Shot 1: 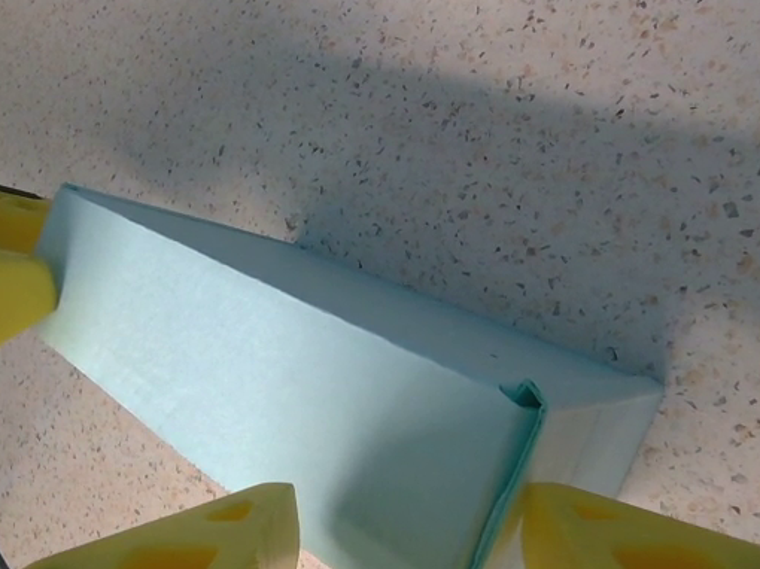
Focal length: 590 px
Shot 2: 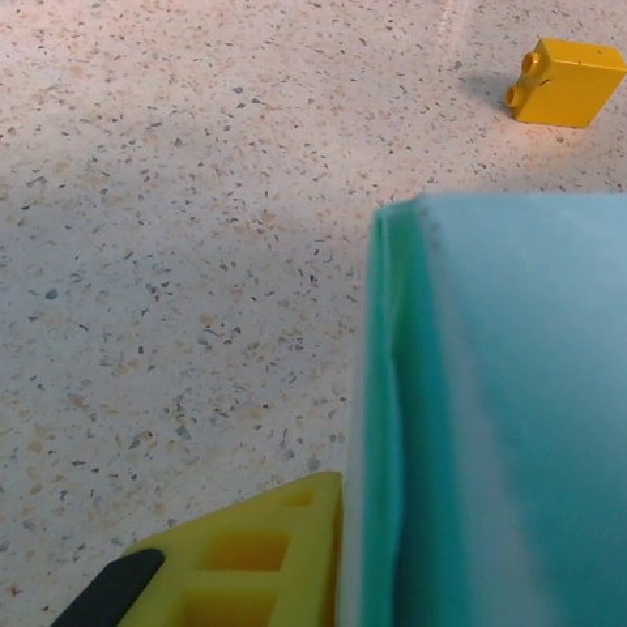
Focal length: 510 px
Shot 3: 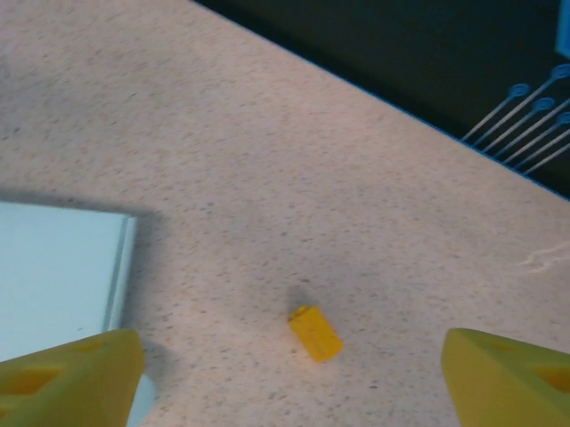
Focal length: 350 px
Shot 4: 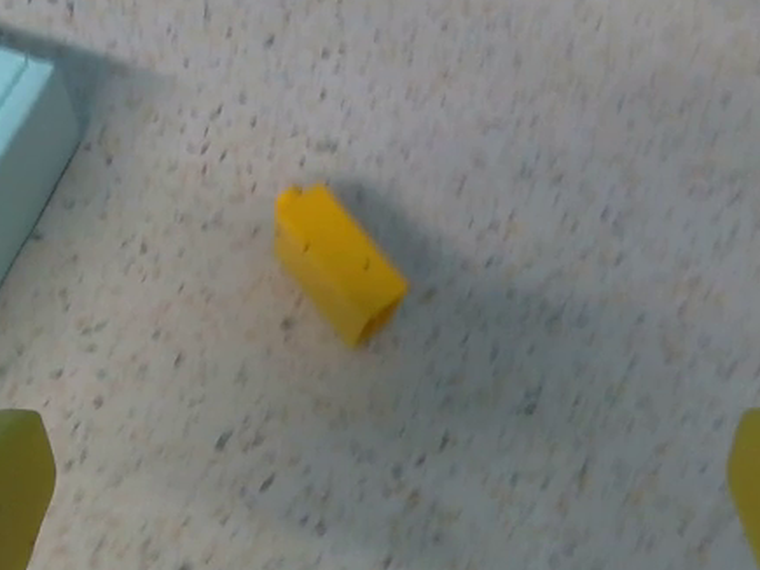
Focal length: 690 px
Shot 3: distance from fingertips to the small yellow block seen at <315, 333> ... 174 millimetres.
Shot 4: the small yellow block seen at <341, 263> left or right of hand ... Left.
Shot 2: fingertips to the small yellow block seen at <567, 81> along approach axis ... 171 millimetres.
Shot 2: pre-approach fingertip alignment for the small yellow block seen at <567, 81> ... 87 millimetres right, then 63 millimetres up.
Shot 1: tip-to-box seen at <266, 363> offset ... 27 millimetres left, then 11 millimetres up, then 27 millimetres forward.
